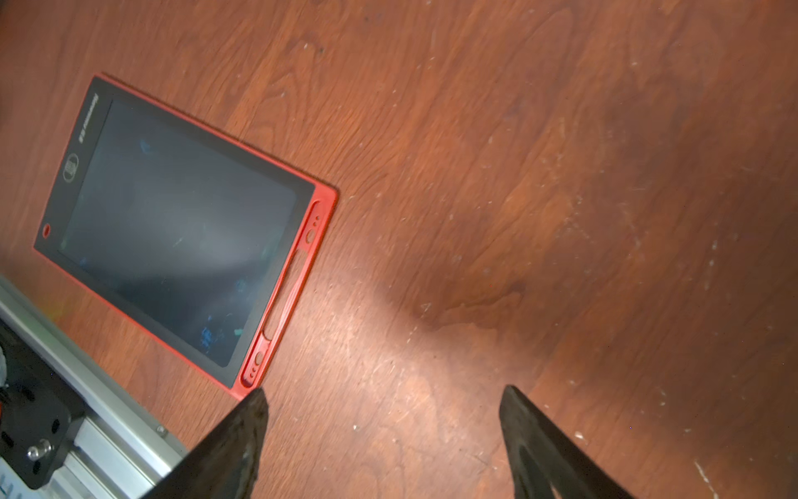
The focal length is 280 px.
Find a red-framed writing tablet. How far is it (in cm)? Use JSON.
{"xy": [173, 224], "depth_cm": 19.3}
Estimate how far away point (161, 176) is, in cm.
19.6
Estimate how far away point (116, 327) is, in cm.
20.2
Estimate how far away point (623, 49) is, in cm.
14.7
